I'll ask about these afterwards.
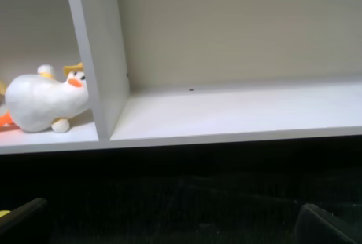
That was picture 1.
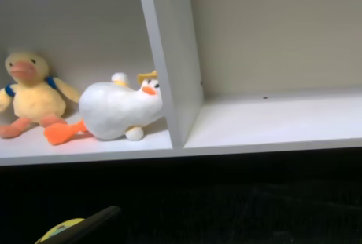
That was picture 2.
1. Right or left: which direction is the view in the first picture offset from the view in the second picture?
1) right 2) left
1)
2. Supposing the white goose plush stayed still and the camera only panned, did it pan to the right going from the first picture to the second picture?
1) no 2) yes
1)
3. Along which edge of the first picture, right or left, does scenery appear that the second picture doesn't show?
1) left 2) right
2)
